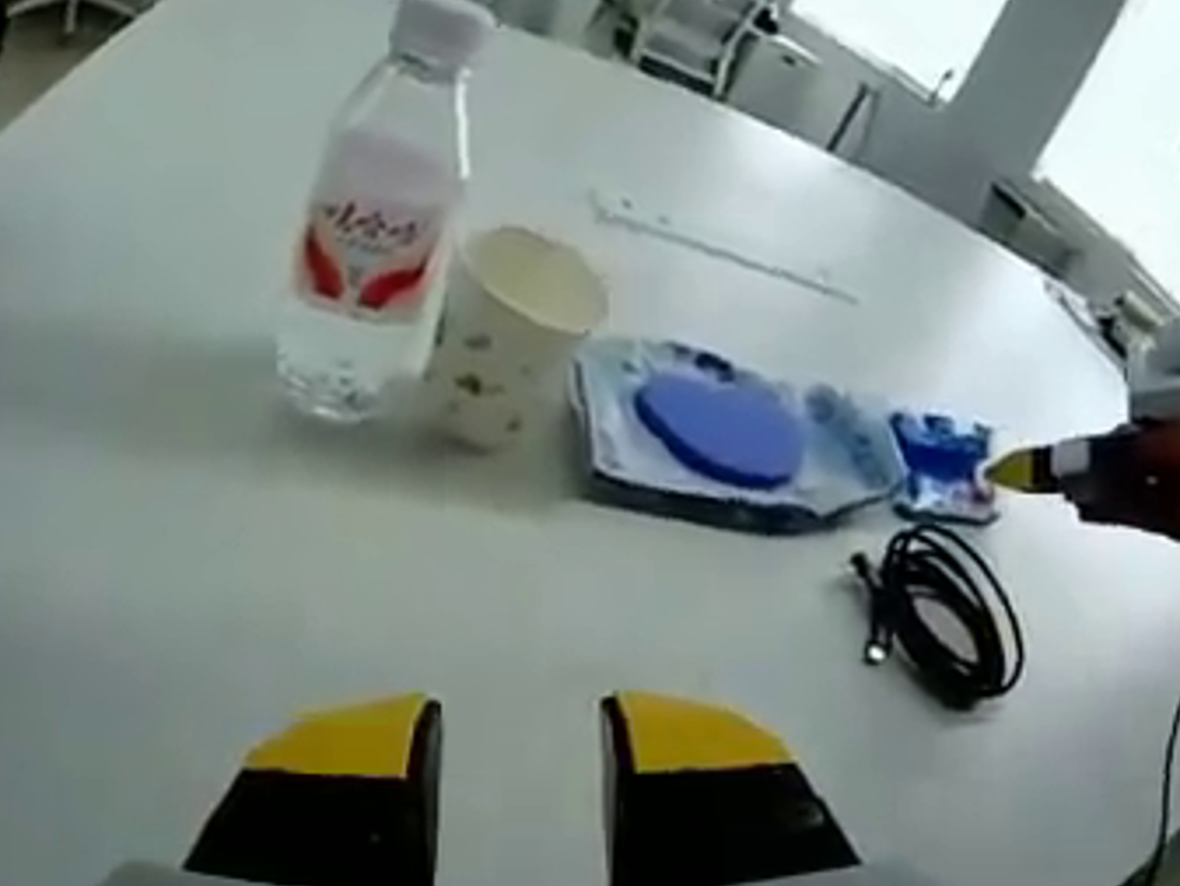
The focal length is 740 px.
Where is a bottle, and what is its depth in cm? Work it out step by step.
Position in the image: (397, 162)
Edges: (315, 189), (448, 221)
Size in the image = √((448 - 315)² + (221 - 189)²) = 137 px
Physical size ≈ 4.7 cm
Depth = focal length × physical size / size in the image = 740 × 4.7 / 137 = 25.4 cm
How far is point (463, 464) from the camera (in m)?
0.315
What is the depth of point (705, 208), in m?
0.689
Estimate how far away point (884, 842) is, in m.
0.226
